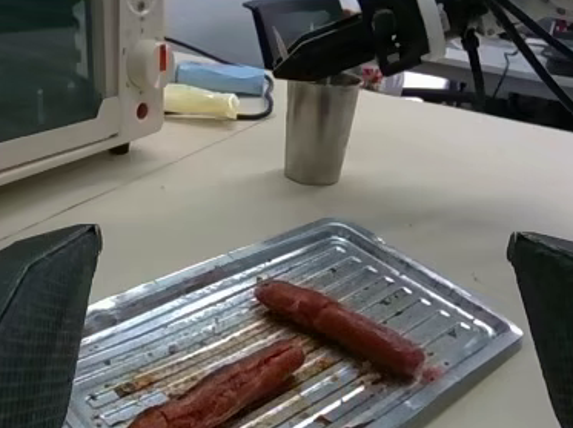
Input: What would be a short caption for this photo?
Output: Two sausages on a metal tray
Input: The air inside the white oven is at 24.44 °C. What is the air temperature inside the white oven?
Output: 24.44 °C
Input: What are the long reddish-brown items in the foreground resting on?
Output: They are resting on a ridged metal tray.
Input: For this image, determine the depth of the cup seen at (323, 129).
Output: approx. 19.1 inches
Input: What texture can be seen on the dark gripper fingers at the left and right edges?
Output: They have a fine, grid-like woven texture.
